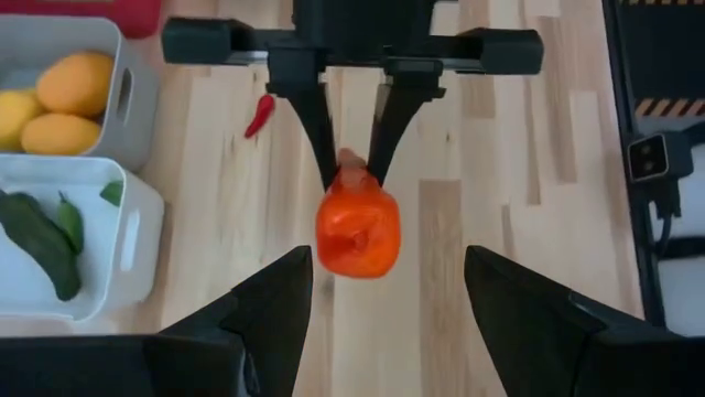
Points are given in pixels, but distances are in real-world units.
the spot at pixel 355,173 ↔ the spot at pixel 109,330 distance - 337mm
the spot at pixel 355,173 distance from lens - 186mm
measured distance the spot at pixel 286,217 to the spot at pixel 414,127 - 174mm
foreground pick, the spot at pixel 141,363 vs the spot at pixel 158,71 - the spot at pixel 141,363
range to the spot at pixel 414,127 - 404mm
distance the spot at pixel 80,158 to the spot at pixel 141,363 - 350mm
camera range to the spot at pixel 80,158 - 306mm
